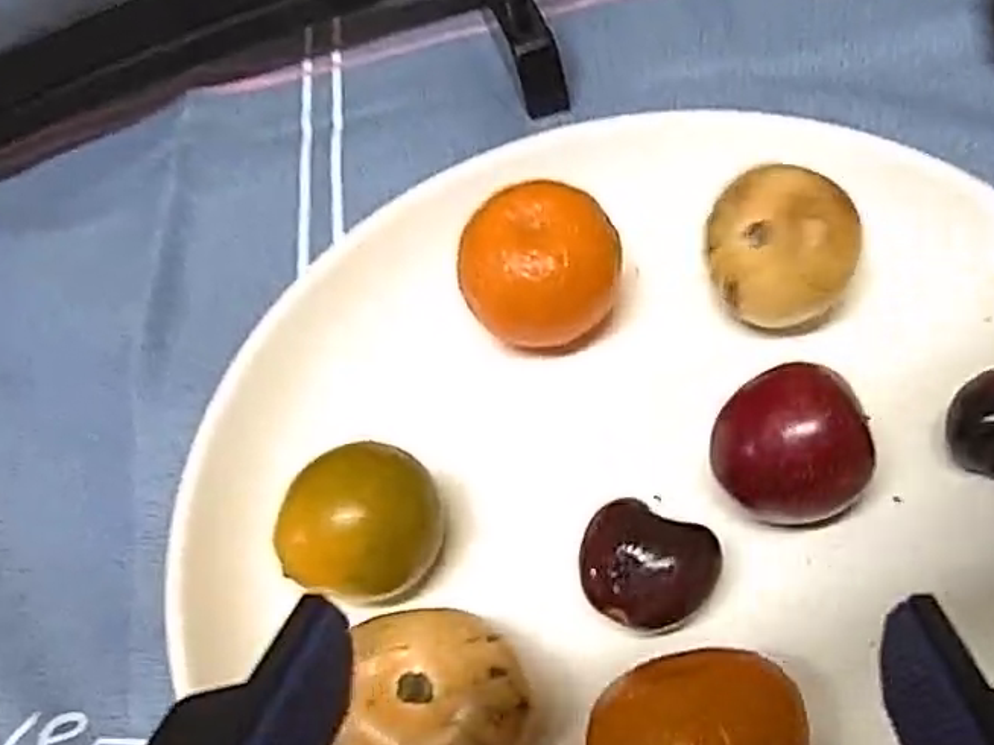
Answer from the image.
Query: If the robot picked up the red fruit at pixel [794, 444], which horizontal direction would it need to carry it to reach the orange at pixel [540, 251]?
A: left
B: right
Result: A: left
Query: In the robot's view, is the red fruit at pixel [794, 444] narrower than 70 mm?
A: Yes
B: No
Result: A: Yes
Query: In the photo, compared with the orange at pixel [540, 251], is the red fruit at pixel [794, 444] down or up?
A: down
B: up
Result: A: down
